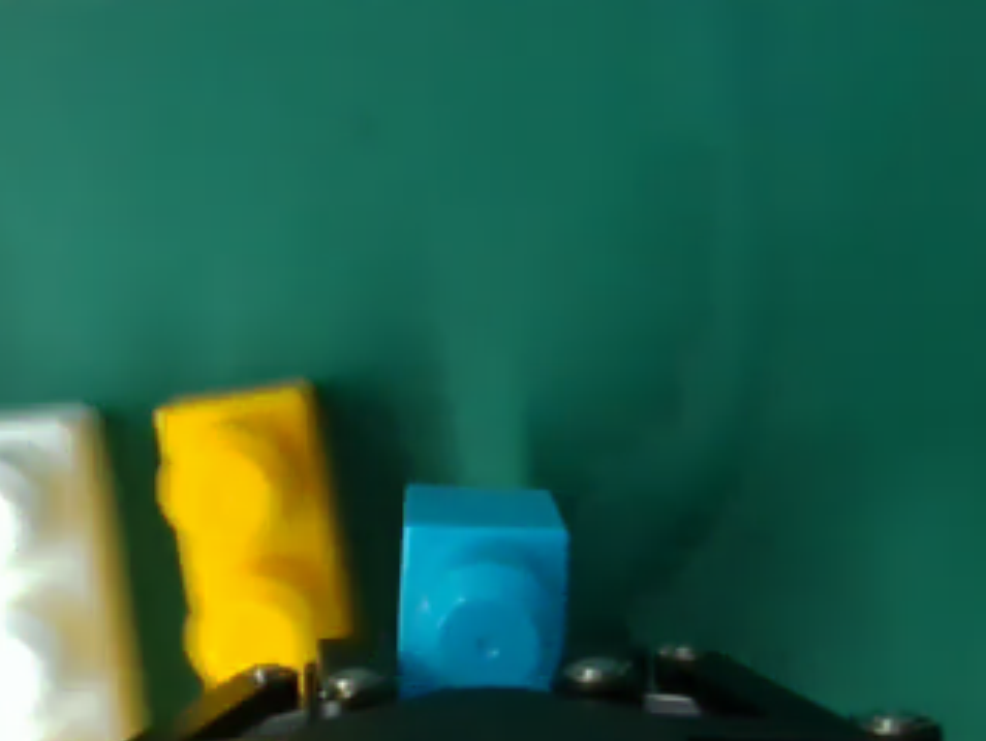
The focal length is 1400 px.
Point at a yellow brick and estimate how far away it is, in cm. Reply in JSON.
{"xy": [246, 531], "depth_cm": 29.5}
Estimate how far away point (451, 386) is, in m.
0.328
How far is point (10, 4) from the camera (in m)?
0.316
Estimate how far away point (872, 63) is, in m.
0.318
